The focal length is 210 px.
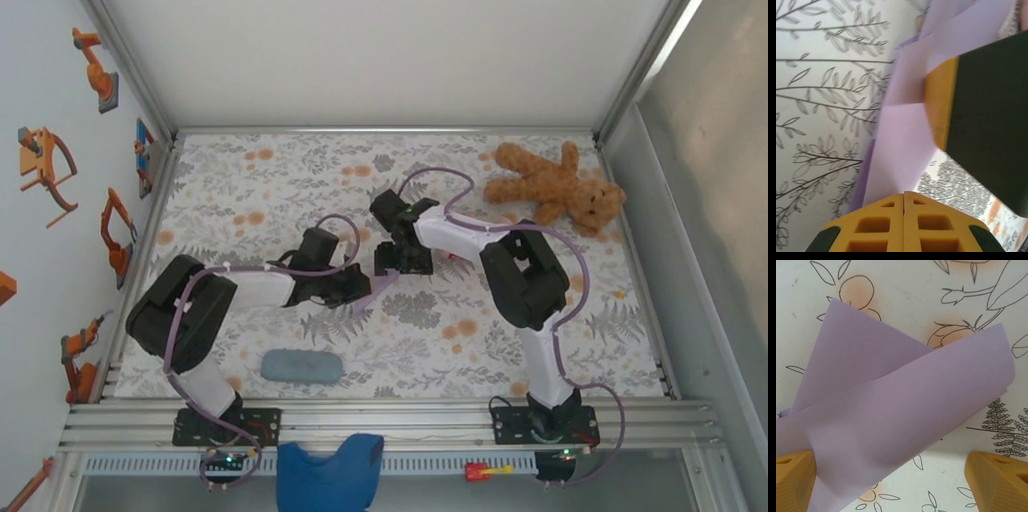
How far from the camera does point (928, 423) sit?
0.08 meters

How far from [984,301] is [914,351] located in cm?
2.9

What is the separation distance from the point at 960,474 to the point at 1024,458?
28 millimetres

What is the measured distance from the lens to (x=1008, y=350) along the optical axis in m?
0.07

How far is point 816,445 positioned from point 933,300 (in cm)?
7.5

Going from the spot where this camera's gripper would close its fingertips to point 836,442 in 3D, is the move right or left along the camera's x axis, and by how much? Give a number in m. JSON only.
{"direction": "left", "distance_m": 0.024}

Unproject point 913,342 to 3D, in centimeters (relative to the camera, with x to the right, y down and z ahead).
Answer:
(0.4, -1.6, 7.6)

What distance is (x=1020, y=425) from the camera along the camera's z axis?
0.09 m

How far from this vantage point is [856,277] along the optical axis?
0.07 m

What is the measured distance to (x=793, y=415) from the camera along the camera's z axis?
8.7 cm

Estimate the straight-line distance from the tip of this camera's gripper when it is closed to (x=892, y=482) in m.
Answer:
0.01

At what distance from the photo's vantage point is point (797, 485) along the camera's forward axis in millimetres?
76

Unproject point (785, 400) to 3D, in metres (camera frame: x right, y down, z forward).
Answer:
(-0.051, 0.007, 0.087)

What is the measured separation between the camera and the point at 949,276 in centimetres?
6.9

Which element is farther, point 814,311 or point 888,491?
point 888,491

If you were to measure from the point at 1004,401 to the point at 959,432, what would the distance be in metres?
0.02

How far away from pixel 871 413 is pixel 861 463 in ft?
0.08

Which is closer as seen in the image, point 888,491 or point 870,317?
point 870,317

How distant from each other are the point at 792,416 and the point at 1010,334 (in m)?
0.09

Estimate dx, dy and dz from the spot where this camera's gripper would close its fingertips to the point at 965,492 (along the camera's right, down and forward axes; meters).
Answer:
(0.034, 0.016, 0.005)

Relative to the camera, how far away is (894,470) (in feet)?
0.31

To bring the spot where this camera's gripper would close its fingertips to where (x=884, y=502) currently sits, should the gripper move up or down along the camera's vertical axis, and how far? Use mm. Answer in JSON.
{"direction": "down", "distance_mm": 25}

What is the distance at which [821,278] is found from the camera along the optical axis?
0.07 m

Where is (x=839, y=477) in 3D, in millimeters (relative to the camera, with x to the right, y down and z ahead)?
(-28, 41, 91)

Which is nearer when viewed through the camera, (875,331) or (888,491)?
(875,331)
